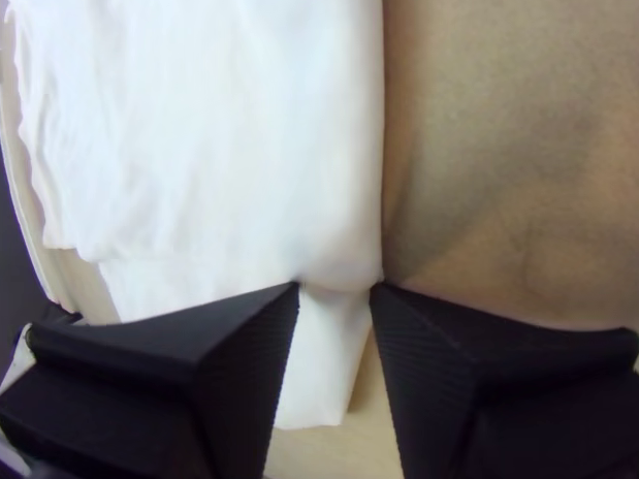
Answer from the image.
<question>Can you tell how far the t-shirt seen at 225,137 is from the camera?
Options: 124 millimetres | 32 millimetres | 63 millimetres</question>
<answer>124 millimetres</answer>
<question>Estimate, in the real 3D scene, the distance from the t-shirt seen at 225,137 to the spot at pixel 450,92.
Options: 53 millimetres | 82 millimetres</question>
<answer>82 millimetres</answer>
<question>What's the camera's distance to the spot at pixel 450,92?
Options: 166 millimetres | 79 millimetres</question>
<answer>79 millimetres</answer>
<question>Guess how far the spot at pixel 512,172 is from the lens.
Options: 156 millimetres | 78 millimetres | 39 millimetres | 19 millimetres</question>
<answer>78 millimetres</answer>
